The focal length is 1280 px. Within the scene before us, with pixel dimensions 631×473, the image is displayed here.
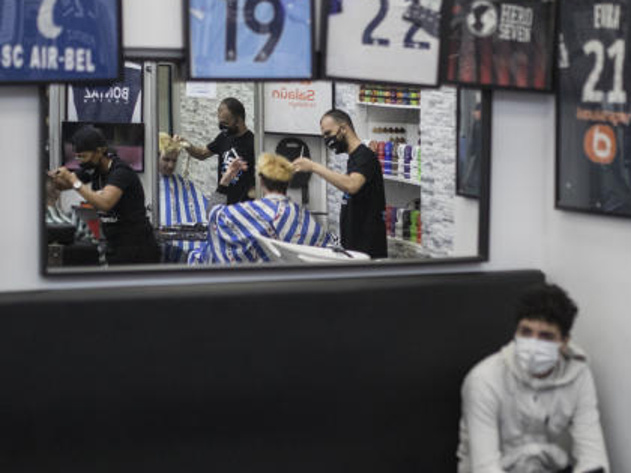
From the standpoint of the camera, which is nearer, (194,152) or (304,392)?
(304,392)

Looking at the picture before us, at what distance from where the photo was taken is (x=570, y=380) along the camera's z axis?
13.6ft

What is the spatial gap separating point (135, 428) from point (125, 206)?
1.41 m

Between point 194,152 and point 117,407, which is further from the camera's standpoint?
point 194,152

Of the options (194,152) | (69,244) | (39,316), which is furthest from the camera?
(194,152)

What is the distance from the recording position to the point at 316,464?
4.27 m

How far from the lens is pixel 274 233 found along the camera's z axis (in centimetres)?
509

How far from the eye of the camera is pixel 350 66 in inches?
171

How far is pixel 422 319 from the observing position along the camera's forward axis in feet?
14.5

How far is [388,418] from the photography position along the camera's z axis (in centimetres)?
436

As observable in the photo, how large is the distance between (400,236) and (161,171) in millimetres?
1163

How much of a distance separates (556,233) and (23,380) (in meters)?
2.02

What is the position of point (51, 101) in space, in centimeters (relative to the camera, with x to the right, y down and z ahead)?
(-86, -44, 417)

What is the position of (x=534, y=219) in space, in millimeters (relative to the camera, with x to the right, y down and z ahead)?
(816, -62, 4783)

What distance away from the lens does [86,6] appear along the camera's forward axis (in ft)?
13.1

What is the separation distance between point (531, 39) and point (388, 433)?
1489 mm

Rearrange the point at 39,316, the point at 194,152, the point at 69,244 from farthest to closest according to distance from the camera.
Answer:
the point at 194,152 → the point at 69,244 → the point at 39,316

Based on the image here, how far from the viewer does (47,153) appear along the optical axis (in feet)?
13.6

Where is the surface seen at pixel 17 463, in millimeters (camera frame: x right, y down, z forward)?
(-902, 685, 3893)

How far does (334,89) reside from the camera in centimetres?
531

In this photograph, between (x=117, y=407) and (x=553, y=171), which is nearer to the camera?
(x=117, y=407)

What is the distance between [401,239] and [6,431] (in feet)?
5.99

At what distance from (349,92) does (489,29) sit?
101 centimetres
